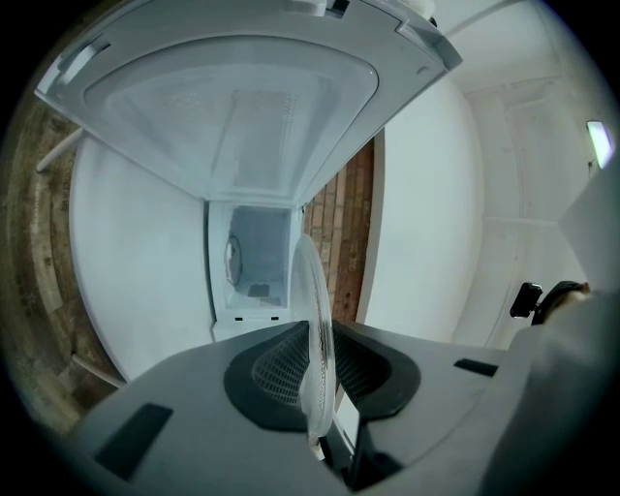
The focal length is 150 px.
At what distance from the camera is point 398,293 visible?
83.0 centimetres

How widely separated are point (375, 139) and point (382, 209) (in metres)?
0.441

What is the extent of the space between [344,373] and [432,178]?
119.0 centimetres

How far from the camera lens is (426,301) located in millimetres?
958

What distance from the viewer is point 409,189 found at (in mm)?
732

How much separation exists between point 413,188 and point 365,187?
0.291 metres

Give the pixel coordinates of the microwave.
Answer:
(250, 263)

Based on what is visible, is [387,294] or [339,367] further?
[387,294]

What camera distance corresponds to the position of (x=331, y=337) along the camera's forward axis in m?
0.095

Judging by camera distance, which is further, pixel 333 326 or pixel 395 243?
pixel 395 243

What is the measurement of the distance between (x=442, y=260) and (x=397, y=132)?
3.202ft

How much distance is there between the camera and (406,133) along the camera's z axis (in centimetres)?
67.9

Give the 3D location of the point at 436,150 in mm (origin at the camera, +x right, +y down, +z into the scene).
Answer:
(899, -714, 773)

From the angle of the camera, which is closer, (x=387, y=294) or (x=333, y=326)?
(x=333, y=326)

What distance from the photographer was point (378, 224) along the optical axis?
0.706m

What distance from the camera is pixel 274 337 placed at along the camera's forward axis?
0.074 m

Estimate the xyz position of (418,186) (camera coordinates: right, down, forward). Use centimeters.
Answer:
(63.4, -37.3, 75.1)

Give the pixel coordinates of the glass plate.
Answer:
[316, 310]

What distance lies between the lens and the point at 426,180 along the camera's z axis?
76.9 centimetres
